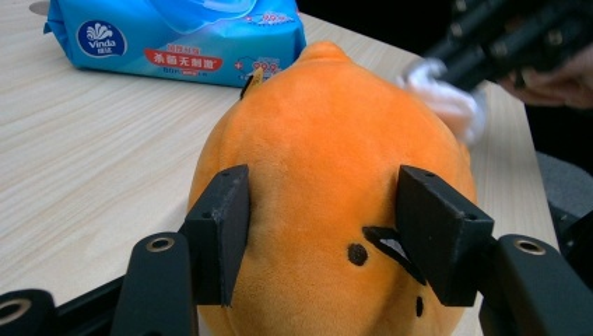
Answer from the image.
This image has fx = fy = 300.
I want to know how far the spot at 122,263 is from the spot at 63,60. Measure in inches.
8.4

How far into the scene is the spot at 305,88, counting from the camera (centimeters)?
9.5

